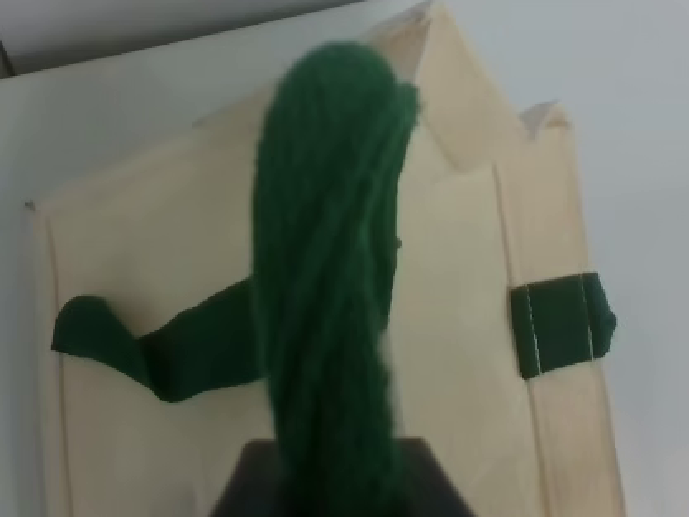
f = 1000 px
Operator: Straight-line distance, the point at [273, 66] to the point at [655, 408] in mm? No need to be exact. Number only.
Robot: 263
Operator: Which one is more distant from the lens: the point at [357, 502] or the point at [554, 14]?
Robot: point at [554, 14]
Operator: In this picture, how far from the camera is the point at [273, 66] in mm? No need to be exact. Number only.
Robot: 544
Operator: How much farther off is the point at [5, 66] than the point at [655, 408] in mm? No need to be exact. Number only.
Robot: 94
Operator: how far is the point at [610, 202] from the point at [5, 66] in real life
Use mm. No need to be exact. Number only.
Robot: 357
